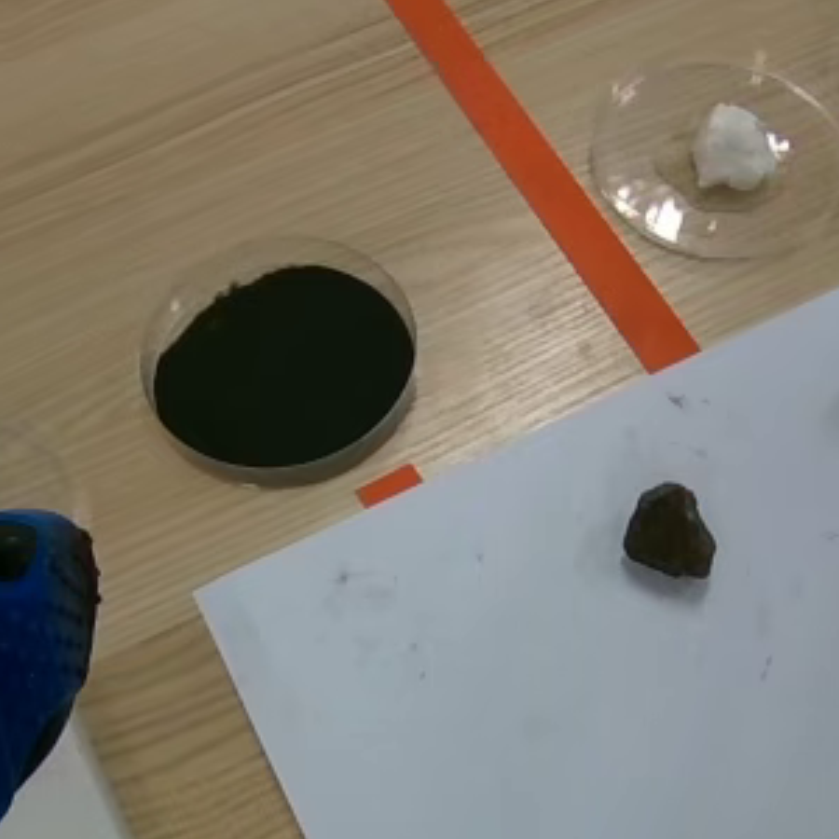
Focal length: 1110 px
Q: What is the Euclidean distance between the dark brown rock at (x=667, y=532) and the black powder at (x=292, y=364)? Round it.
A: roughly 5 inches
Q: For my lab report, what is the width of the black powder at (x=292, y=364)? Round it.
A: roughly 3 inches
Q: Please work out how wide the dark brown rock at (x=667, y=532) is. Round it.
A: roughly 1 inch
